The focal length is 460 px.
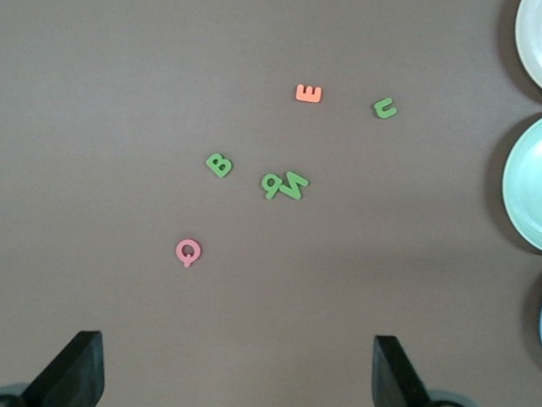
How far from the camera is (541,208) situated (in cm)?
61.6

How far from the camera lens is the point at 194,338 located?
65.7 centimetres

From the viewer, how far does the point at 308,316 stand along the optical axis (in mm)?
649

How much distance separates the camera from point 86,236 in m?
0.641

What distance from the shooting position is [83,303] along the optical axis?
654 millimetres

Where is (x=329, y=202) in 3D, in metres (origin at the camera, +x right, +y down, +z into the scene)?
(0.080, -0.001, 0.627)

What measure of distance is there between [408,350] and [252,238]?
10.66 inches

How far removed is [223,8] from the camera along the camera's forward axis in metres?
0.597

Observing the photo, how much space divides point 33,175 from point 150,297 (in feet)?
0.773

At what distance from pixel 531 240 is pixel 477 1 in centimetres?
32.2

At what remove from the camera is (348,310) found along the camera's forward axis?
0.647 m

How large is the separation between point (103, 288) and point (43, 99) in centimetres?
27.4

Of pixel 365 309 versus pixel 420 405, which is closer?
pixel 420 405

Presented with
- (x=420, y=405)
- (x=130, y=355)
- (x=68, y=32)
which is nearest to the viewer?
(x=420, y=405)

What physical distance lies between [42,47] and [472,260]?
0.657m

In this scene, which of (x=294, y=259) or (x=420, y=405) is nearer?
(x=420, y=405)

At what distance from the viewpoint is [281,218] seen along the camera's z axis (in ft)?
2.073

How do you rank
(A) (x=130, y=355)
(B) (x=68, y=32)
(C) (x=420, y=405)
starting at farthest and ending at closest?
1. (A) (x=130, y=355)
2. (B) (x=68, y=32)
3. (C) (x=420, y=405)

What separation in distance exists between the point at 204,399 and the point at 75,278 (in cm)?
25.2

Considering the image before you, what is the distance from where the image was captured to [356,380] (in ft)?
2.163

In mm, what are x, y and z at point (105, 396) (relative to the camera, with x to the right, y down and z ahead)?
(-240, 280, 672)

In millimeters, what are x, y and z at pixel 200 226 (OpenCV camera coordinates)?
(-97, 31, 636)

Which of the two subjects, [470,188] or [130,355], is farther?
[130,355]
